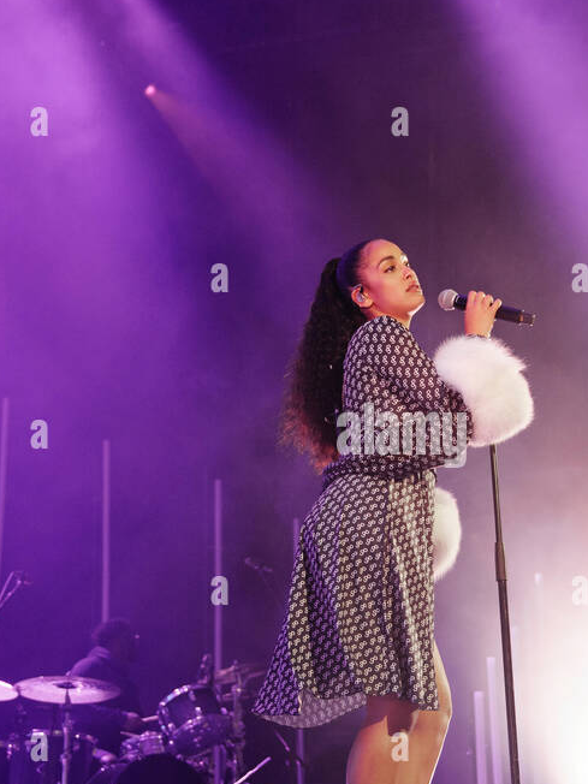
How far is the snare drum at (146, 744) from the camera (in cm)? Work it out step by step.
Endpoints: (120, 752), (164, 741)
True size ≈ 22.3 cm
Size in pixels = √((164 - 120)² + (752 - 741)²) = 45 px
Focal length ≈ 1210 px
Depth = focal length × true size / size in pixels = 1210 × 22.3 / 45 = 599.6 cm
